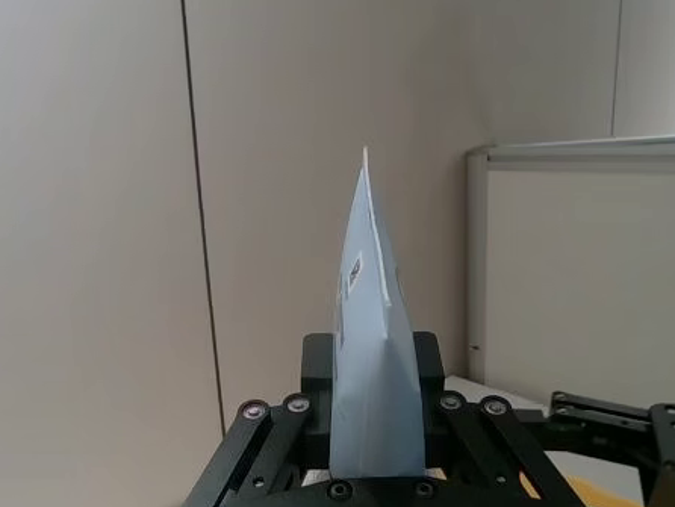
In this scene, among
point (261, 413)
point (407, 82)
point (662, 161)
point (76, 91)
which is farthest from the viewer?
point (407, 82)

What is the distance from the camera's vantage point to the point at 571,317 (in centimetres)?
78.7

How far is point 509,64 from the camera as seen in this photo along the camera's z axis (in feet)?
2.88

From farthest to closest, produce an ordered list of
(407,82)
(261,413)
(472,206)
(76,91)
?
(472,206)
(407,82)
(76,91)
(261,413)

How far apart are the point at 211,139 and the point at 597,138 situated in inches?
31.66

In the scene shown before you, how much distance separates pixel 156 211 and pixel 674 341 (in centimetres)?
60.5

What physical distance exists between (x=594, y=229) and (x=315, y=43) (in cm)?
40.5

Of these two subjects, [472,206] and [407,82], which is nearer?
[407,82]

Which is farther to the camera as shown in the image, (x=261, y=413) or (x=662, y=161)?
(x=662, y=161)

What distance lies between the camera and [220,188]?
61.8 cm

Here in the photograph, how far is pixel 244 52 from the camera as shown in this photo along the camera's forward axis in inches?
23.22

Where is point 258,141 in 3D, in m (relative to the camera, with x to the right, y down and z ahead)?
(-0.084, -0.118, 0.637)

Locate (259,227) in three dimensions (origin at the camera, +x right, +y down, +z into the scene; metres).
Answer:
(-0.085, -0.028, 0.659)

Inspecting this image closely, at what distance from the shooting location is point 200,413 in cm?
66.2

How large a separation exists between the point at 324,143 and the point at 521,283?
352 millimetres

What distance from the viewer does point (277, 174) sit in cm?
65.7

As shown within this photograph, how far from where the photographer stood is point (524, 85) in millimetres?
914

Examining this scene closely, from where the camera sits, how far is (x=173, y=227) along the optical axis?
0.60 m

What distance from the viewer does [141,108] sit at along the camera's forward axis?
550 mm

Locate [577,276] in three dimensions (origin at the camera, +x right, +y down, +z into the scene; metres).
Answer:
(0.312, 0.030, 0.767)

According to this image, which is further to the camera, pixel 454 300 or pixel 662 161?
pixel 454 300

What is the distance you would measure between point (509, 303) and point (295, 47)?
18.37 inches

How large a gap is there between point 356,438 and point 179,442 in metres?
0.56
